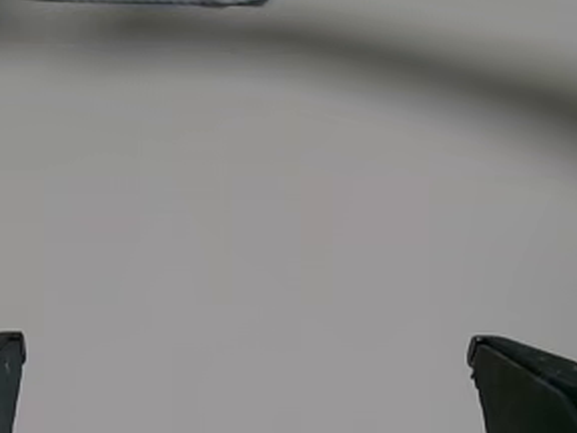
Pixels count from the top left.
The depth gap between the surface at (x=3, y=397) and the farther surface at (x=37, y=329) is 14.9 cm.
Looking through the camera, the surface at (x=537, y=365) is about 10.7 cm away.
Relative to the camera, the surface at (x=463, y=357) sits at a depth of 26.8 cm.
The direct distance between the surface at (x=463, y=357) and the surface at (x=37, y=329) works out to 14.4 cm.
